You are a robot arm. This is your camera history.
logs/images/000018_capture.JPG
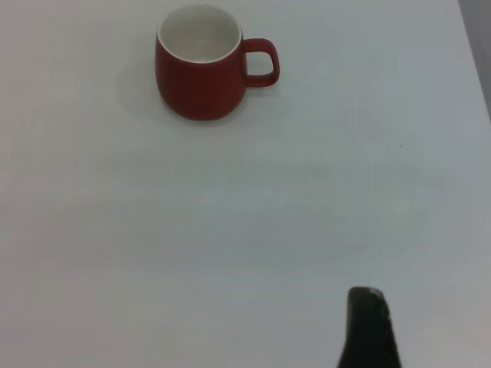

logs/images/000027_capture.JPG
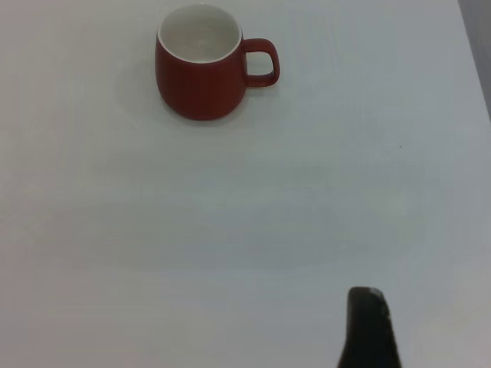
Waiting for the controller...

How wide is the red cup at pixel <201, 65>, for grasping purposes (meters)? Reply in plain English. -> roughly 0.101 metres
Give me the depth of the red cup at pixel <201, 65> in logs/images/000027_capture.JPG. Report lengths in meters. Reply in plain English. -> Close to 0.483 metres.
